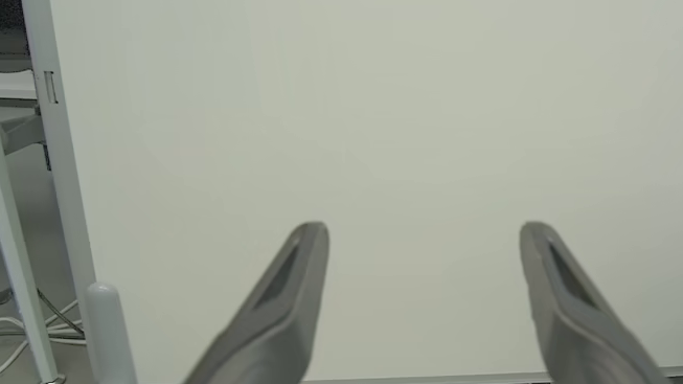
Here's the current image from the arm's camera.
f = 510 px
<question>What's the 3D distance pixel 59,113 to pixel 252,84?</question>
<answer>They're about 8.6 inches apart.</answer>
<question>what is distance of pixel 103,326 to the camera</question>
<answer>Around 28.6 inches.</answer>
<question>Checking: how far is pixel 252,84 from my camera right now?</question>
<answer>It's 24.1 inches away.</answer>
<question>Depth to pixel 59,113, please.</question>
<answer>25.1 inches.</answer>
<question>farther from camera: pixel 49,239 or pixel 676,295?</question>
<answer>Looks like pixel 49,239.</answer>
